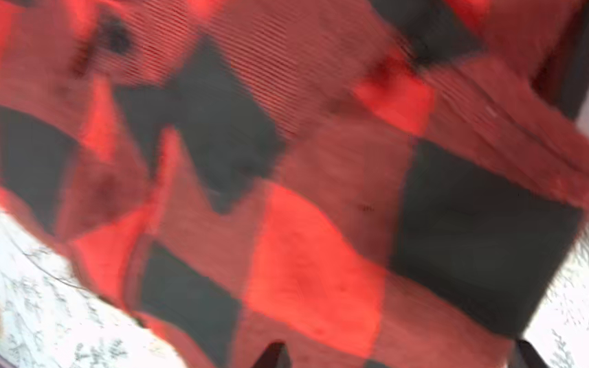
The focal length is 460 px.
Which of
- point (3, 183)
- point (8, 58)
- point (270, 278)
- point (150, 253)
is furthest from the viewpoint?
point (3, 183)

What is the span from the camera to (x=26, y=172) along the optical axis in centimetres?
20.1

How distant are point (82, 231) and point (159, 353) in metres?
0.112

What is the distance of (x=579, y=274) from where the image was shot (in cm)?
12.3

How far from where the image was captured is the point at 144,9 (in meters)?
0.128

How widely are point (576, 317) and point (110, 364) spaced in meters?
0.262

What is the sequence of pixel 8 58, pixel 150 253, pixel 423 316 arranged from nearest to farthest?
pixel 423 316, pixel 150 253, pixel 8 58

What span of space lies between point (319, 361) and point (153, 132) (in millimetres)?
79

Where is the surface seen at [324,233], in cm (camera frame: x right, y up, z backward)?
(0.9, -1.1, -12.5)

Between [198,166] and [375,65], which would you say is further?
[198,166]

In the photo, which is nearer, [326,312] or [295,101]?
[295,101]

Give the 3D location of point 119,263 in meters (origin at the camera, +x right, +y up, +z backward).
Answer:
(-0.054, -0.023, -0.174)

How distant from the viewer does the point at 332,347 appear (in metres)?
0.137

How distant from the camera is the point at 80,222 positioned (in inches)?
7.24

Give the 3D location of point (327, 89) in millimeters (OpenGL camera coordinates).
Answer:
(8, 20, -104)

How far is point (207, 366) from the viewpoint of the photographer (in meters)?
0.171

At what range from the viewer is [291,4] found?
10.2cm

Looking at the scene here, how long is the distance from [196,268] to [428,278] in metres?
0.073

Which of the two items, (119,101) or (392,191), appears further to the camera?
(119,101)

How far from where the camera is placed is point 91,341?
317 millimetres

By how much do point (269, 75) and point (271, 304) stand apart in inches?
2.53

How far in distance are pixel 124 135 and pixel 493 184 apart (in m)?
0.117

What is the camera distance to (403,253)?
11.5 centimetres
